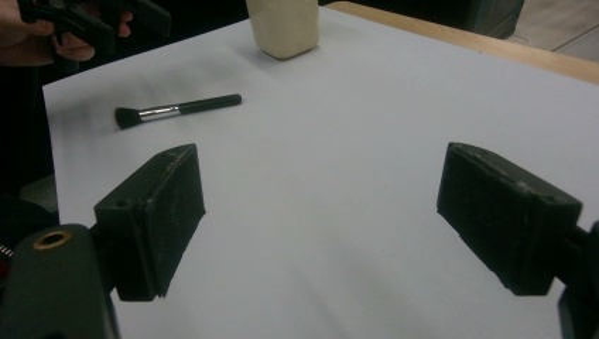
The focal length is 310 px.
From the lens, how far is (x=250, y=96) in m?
0.382

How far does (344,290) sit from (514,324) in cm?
9.2

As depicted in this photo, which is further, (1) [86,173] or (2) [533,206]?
(1) [86,173]

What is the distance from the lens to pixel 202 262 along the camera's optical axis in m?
0.218

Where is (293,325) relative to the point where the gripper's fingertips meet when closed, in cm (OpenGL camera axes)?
(-1.2, -8.5, -6.6)

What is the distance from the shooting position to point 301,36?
43.1 centimetres

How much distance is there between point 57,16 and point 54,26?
0.116 ft

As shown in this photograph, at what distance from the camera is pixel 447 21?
145.2 centimetres

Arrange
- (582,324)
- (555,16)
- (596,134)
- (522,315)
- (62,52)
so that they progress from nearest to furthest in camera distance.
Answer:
(582,324) → (522,315) → (596,134) → (62,52) → (555,16)

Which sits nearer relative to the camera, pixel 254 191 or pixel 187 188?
pixel 187 188

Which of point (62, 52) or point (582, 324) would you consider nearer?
point (582, 324)

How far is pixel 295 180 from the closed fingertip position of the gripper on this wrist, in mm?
154

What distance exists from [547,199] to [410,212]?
16.4cm

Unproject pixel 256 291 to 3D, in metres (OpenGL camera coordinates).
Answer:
(-0.027, -0.079, -0.197)

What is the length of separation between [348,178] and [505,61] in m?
0.276

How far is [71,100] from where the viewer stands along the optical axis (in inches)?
17.17

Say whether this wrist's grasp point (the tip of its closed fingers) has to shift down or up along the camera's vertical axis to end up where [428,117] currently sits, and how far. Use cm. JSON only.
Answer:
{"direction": "up", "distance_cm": 5.8}

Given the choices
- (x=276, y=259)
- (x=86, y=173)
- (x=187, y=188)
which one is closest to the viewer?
(x=187, y=188)

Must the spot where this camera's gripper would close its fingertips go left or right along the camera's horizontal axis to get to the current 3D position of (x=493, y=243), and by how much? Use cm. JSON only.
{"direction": "right", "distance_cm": 4.3}

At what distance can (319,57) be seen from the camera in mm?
442

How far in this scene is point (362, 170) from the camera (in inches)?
10.47

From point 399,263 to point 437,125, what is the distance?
0.524 feet

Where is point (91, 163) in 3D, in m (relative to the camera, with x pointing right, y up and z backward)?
(-0.218, 0.006, -0.320)

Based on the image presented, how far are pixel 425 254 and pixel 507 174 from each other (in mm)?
138

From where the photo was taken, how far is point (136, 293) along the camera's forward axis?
0.072m

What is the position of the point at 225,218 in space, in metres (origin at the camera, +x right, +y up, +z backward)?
(-0.059, -0.039, -0.245)

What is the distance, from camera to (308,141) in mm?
303
